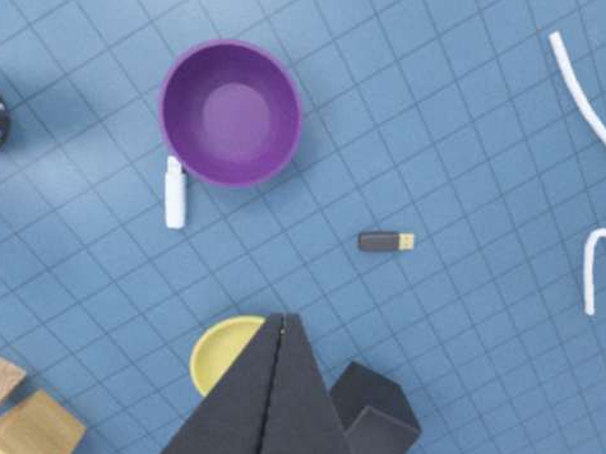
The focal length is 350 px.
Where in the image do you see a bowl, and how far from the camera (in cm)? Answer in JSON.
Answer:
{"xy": [230, 112], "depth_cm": 24.0}

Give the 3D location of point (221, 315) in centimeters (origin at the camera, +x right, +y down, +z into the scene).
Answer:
(-6.7, 7.3, 28.7)

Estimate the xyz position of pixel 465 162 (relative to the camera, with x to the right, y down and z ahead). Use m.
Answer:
(0.126, -0.050, 0.267)

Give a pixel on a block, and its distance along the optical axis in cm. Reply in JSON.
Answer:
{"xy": [374, 416], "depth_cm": 25.9}

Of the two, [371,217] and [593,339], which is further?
[593,339]

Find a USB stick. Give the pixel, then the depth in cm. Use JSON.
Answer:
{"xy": [384, 241], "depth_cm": 26.9}

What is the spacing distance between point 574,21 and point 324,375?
0.339 meters

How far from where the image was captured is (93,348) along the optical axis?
0.286 m

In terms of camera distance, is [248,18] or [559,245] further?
[559,245]

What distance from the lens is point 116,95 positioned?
235 mm

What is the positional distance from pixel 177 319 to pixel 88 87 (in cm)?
18.0

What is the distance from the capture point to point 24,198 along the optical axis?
24.9 centimetres

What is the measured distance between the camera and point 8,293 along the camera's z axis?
268 mm

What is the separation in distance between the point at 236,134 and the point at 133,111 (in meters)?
0.071

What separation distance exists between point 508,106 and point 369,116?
0.107 metres

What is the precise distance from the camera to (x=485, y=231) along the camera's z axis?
0.285m

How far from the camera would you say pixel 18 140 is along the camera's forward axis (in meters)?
0.239

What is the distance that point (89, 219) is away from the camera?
0.844ft

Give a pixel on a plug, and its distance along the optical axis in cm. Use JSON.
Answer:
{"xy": [175, 194], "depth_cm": 24.6}

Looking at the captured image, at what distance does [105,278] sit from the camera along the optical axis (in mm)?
271

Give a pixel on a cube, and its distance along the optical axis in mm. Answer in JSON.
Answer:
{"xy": [32, 435], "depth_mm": 267}

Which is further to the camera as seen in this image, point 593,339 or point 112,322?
point 593,339
